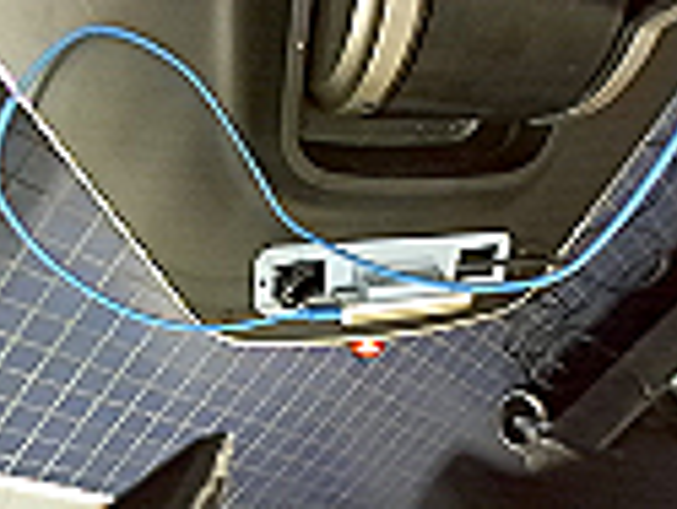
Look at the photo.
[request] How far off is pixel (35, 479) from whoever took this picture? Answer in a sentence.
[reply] I'd estimate 73.1 cm.
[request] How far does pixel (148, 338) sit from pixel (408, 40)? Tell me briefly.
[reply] Estimated: 61.4 cm.
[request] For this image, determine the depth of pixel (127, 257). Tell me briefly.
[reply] Roughly 63.6 cm.
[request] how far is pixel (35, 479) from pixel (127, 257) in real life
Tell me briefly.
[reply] 42.3 cm
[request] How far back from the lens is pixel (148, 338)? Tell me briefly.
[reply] Around 70.4 cm.
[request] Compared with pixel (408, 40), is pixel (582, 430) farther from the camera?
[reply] Yes
